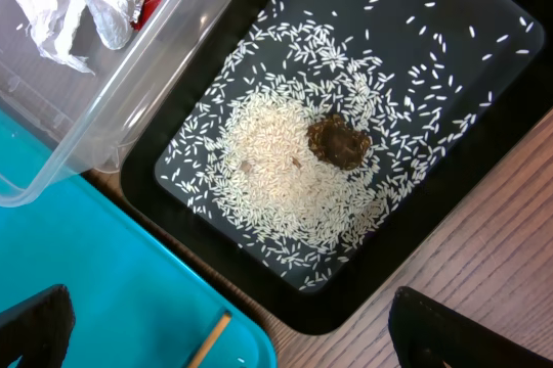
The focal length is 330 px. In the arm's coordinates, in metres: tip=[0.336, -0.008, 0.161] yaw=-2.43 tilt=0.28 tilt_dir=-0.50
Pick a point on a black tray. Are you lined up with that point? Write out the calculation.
Black tray: at (312, 312)
Going straight down, the gripper lands at: (252, 193)
Offset right in the image ≈ 0.049 m
Offset up in the image ≈ -0.092 m
Image right, in the arm's axes = (cos(yaw), sin(yaw)) = (cos(-2.43), sin(-2.43)) = (-0.757, -0.653)
Image up, in the arm's axes = (-sin(yaw), cos(yaw)) = (0.653, -0.757)
Move = offset right · image right + offset up · image up = 0.049 · (-0.757, -0.653) + (-0.092) · (0.653, -0.757) = (-0.097, 0.038) m
Target = tip + move = (0.336, -0.008) + (-0.097, 0.038) = (0.239, 0.030) m
Distance to move = √((-0.097)² + 0.038²) = 0.104 m
Lined up (within 0.02 m)? 0.104 ≥ 0.02, so no
